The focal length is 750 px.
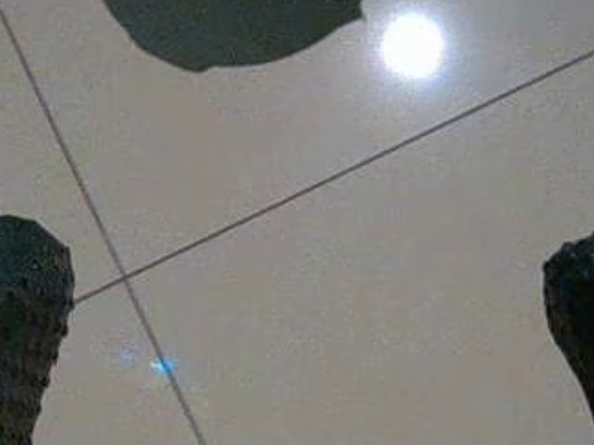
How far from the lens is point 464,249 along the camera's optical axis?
0.700 m

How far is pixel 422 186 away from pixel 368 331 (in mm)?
145

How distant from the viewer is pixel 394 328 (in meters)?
0.683

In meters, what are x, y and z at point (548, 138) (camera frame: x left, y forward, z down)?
(-0.242, 0.721, -0.081)

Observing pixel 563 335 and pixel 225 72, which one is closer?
pixel 563 335

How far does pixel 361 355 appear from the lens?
0.677 metres

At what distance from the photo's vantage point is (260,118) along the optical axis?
2.284 feet

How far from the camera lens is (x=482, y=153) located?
0.713 meters

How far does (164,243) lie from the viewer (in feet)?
2.215

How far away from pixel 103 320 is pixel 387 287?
259 millimetres

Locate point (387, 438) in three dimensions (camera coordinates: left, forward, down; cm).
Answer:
(-7.9, 66.8, 19.2)

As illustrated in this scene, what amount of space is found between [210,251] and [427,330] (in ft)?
0.693

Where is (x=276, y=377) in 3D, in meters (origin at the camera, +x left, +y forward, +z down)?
(0.019, 0.668, 0.139)

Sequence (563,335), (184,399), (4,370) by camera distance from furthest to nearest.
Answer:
(184,399) → (563,335) → (4,370)

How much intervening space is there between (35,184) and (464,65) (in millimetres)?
423

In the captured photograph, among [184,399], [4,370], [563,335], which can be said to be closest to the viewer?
[4,370]

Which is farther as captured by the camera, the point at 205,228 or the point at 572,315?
the point at 205,228

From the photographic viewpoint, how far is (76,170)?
67.6cm

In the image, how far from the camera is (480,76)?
0.724 m

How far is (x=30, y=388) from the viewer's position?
0.282 ft

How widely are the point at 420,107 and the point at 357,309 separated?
0.203 meters

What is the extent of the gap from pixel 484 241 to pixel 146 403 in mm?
344

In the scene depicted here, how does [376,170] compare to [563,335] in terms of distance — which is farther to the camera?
[376,170]
